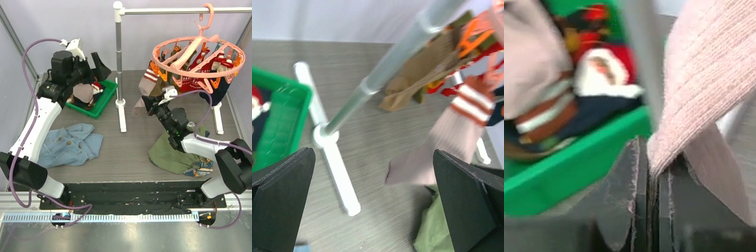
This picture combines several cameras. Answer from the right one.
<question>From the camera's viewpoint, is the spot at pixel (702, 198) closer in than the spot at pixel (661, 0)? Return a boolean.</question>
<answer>true</answer>
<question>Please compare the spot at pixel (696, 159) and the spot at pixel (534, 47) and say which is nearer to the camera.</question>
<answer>the spot at pixel (696, 159)</answer>
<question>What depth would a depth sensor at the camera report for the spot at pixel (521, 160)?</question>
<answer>roughly 496 millimeters</answer>
